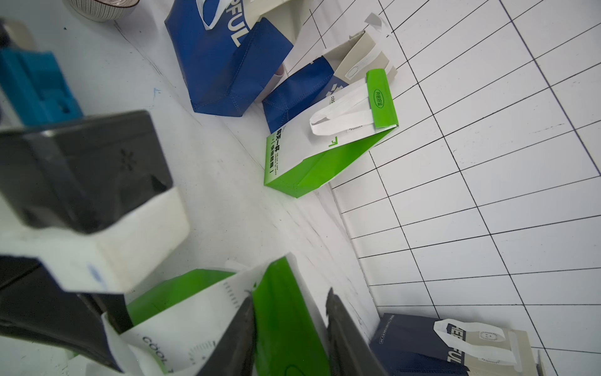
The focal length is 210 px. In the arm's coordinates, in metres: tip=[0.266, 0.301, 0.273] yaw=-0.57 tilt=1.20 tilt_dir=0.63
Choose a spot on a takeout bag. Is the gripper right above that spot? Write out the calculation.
Takeout bag: pixel (343, 65)
Where the gripper would land: (293, 307)
Offset right in the picture ≈ 0.139 m
Offset up in the picture ≈ 0.391 m
Picture right, in the arm's axes = (cos(yaw), sin(yaw)) = (cos(-0.57), sin(-0.57)) = (0.842, -0.540)
Picture up, in the arm's axes = (-sin(yaw), cos(yaw)) = (0.540, 0.842)
Move = offset right * picture right + offset up * picture up = 0.139 * (0.842, -0.540) + 0.391 * (0.540, 0.842) = (0.328, 0.254) m
Target = tip + move = (0.266, 0.301) + (0.328, 0.254) = (0.594, 0.555) m
Distance to move = sqrt(0.328^2 + 0.254^2) = 0.415 m
Lined up (within 0.02 m)? 0.415 >= 0.02, so no
